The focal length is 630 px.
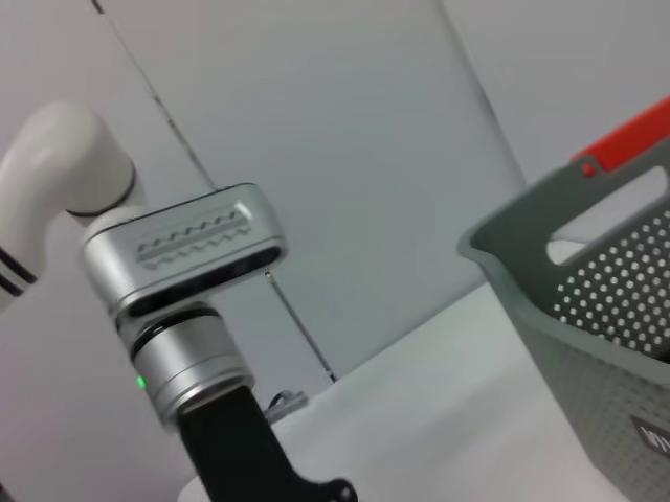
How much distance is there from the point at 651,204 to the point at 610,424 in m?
0.20

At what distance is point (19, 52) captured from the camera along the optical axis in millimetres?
657

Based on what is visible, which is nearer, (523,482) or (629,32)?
(523,482)

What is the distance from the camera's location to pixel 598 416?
1.209ft

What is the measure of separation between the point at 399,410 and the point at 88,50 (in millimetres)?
500

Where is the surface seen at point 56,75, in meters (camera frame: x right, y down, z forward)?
(-0.299, -0.187, 0.670)

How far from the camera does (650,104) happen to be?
1.907 feet

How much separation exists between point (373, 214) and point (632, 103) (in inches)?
12.40

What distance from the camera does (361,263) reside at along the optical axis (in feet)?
2.61

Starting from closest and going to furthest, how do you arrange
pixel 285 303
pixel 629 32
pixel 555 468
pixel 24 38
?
pixel 555 468 < pixel 629 32 < pixel 24 38 < pixel 285 303

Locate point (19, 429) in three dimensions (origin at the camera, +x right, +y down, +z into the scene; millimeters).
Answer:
(-360, 196, 716)

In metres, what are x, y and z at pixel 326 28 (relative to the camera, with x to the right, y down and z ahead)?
(-0.018, -0.261, 0.736)

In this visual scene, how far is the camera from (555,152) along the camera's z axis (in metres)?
0.75

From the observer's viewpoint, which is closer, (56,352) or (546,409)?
(546,409)

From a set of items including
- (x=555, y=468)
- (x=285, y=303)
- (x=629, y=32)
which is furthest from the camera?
(x=285, y=303)

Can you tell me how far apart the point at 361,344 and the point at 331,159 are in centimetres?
24.0

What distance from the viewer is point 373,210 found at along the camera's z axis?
78.9cm

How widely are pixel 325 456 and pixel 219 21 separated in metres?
0.48

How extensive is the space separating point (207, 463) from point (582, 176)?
1.043 feet

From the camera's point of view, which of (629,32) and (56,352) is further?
(56,352)

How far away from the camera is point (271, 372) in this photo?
31.05 inches

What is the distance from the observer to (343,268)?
2.597 ft

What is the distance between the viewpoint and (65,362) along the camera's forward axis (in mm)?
716
